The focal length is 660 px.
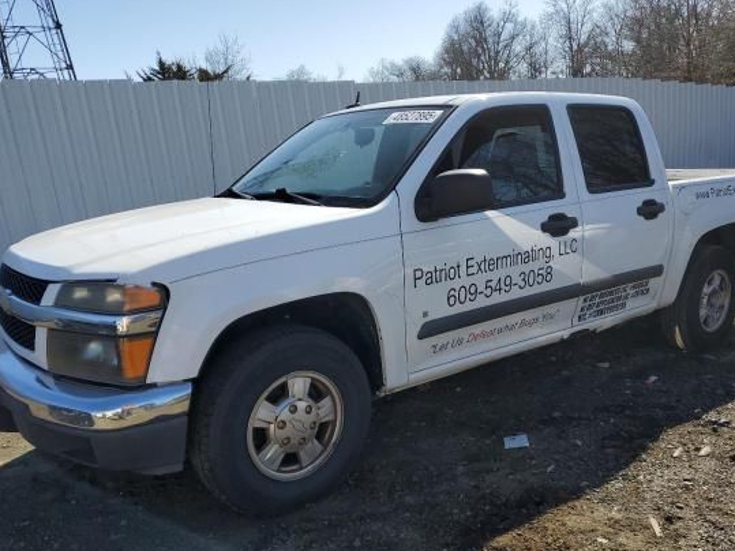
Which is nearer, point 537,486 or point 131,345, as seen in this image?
point 131,345

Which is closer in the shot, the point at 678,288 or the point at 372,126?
the point at 372,126

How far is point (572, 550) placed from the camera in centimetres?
273

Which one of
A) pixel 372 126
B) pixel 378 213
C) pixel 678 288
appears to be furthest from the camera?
pixel 678 288

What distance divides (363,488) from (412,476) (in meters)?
0.27

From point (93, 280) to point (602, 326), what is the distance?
310cm

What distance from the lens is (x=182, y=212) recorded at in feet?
11.7

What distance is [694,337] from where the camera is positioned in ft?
16.1

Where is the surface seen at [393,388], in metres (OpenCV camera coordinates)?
(0.13, 0.57, 3.32)

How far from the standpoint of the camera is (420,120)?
361 centimetres

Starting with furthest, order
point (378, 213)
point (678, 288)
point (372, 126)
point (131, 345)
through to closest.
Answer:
point (678, 288), point (372, 126), point (378, 213), point (131, 345)

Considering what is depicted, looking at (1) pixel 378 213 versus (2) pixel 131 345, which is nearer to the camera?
(2) pixel 131 345

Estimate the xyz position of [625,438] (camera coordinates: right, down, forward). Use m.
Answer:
(1.46, 0.93, 3.72)

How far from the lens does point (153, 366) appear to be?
2604 millimetres

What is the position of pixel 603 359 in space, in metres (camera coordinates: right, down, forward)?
(1.79, 0.64, 4.98)

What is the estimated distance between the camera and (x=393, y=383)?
3.31 m

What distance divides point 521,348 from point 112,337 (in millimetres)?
2275

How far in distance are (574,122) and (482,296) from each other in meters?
1.40

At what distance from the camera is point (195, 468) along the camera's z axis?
2.86 metres

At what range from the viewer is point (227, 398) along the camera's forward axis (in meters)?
2.75

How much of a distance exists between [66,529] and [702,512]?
9.52ft

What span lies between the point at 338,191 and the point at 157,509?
5.93ft

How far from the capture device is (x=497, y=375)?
15.4 ft
